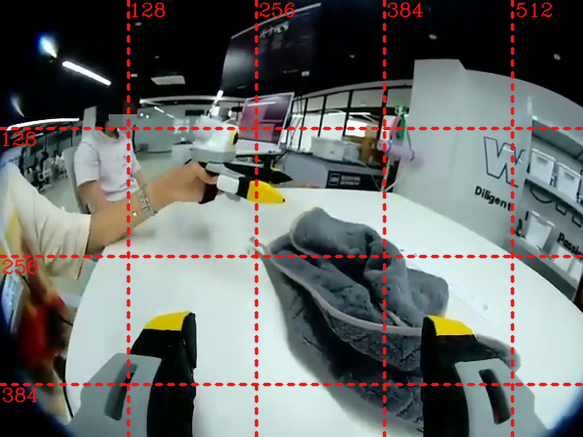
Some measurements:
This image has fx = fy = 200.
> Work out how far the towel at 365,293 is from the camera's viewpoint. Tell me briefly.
16.8 cm or so.
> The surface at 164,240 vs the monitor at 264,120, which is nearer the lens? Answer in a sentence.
That's the surface at 164,240.
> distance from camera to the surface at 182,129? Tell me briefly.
Close to 505.3 cm.
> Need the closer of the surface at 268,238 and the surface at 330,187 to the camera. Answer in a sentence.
The surface at 268,238 is closest.
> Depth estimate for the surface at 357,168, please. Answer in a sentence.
I'd say 236.8 cm.
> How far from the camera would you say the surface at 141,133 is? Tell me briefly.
Maybe 453.6 cm.
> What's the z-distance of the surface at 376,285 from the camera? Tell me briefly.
18.3 cm from the camera.
